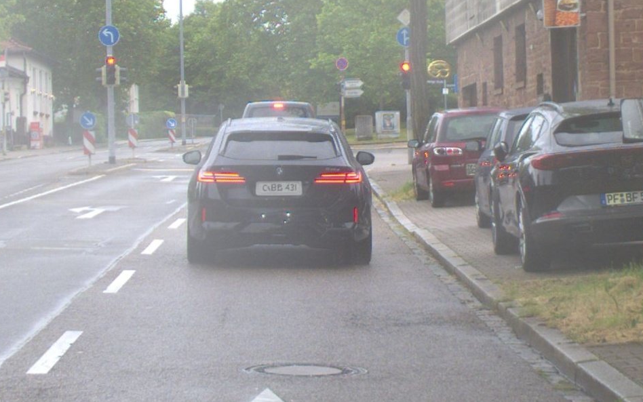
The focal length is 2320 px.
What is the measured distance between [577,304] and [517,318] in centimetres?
52

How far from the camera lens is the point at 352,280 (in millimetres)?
20669

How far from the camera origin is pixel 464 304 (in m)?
18.4

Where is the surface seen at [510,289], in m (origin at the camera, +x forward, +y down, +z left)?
(18.95, 0.71, -1.54)

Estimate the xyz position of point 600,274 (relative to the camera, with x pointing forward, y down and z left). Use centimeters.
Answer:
(1986, 62, -238)

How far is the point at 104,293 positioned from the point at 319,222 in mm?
3897

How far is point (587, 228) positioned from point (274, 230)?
3.67 meters

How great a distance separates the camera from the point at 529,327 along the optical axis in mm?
16741

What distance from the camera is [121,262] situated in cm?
2319

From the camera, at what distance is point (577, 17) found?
40.4 m

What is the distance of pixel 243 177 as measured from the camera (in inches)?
901

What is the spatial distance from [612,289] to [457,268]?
17.6ft

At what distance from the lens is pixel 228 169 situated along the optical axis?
23.0m

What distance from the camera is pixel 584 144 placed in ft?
66.5

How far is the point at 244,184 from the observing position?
22.8 metres

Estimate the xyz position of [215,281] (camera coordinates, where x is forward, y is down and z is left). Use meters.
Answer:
(20.52, 0.71, 0.94)

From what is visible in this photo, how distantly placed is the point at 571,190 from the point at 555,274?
0.83 metres
